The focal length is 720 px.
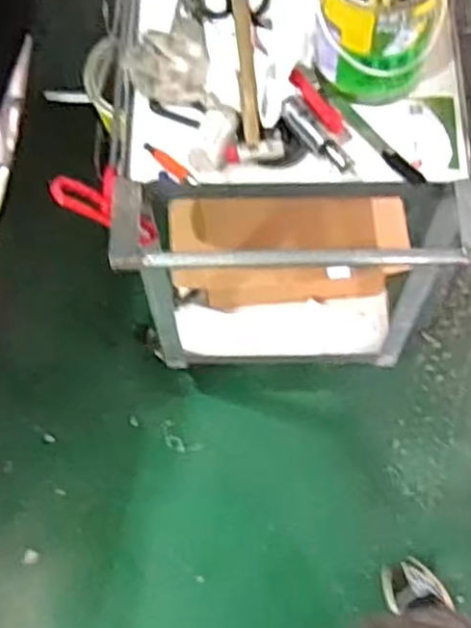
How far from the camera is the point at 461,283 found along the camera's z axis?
165.4cm

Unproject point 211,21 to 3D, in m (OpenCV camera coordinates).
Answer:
(-0.031, -0.391, 1.070)

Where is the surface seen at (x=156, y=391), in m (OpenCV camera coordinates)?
(-0.173, 0.178, 1.581)

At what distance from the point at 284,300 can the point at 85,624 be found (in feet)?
2.533

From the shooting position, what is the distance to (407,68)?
0.996 meters

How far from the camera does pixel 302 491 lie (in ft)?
4.794

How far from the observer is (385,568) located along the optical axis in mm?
1359

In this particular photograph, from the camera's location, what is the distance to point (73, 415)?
1.566 metres

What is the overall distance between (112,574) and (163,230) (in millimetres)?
728

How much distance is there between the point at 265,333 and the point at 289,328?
2.06 inches

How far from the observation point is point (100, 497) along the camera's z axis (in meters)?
1.482

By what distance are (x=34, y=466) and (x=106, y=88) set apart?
0.791 meters

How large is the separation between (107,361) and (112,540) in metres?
0.396

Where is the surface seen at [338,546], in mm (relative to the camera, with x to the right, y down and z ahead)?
(210, 478, 1406)

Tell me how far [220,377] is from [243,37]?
2.492ft

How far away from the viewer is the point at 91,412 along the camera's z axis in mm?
1567

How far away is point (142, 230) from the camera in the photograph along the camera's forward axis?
100.8 cm

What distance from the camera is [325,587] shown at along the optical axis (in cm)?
137.6
